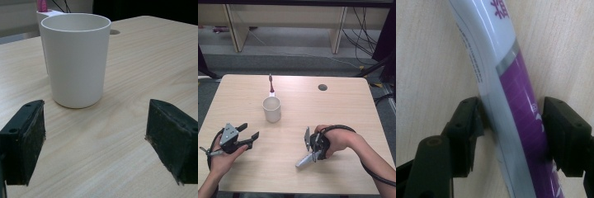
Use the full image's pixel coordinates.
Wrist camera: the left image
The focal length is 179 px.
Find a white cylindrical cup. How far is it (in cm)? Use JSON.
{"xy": [76, 58], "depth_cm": 18.1}
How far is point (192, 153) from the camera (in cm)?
6.7
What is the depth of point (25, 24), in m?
1.531
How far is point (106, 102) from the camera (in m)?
0.235
